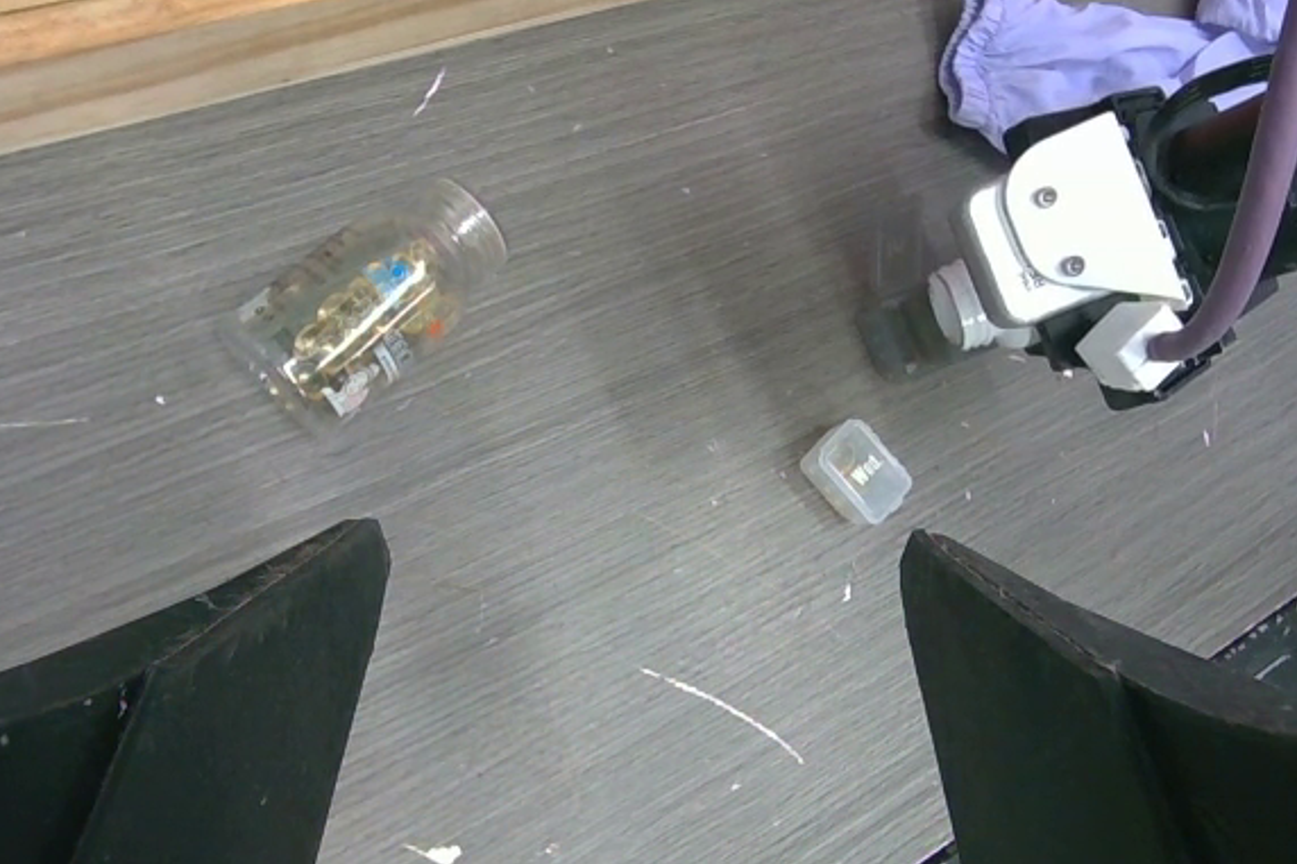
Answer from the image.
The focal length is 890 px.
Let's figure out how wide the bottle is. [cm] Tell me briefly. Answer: Best guess: 4.8cm.
